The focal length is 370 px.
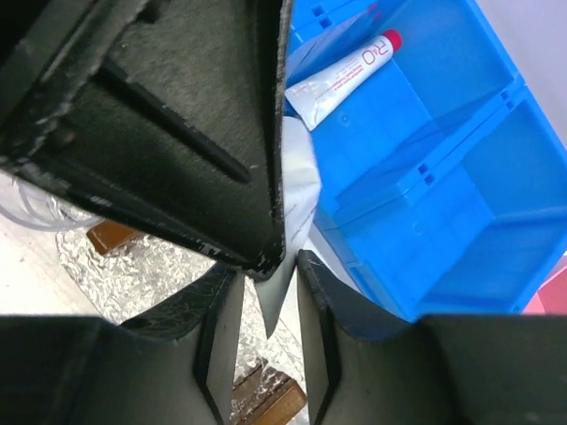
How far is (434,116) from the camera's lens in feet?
1.482

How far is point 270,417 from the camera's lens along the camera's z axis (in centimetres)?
25.9

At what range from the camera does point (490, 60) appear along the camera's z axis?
367 mm

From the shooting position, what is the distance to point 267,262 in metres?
0.116

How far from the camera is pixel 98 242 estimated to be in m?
0.235

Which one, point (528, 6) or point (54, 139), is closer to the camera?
point (54, 139)

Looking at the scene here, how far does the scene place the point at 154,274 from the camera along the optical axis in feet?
1.049

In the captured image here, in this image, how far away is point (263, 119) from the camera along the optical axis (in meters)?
0.094

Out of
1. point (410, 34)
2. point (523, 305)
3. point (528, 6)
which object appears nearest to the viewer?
point (523, 305)

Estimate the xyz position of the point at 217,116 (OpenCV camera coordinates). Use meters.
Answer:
(-0.015, -0.022, 0.084)

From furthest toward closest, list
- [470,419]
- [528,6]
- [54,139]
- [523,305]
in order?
[528,6] > [523,305] > [54,139] > [470,419]

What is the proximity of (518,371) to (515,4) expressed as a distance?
63.6 centimetres

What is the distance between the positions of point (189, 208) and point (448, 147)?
0.937ft

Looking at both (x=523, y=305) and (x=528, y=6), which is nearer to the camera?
(x=523, y=305)

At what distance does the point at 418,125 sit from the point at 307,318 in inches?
15.85

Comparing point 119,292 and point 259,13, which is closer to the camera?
point 259,13

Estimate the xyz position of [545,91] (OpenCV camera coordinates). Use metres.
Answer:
(0.385, -0.178, 0.542)

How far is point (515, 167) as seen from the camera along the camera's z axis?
1.362 ft

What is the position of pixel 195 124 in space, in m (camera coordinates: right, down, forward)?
(-0.019, -0.019, 0.081)

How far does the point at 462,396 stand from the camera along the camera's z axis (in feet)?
0.096

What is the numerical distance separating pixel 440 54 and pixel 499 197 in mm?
188

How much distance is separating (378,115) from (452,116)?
7.9 cm

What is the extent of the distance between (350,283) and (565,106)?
43.3 centimetres
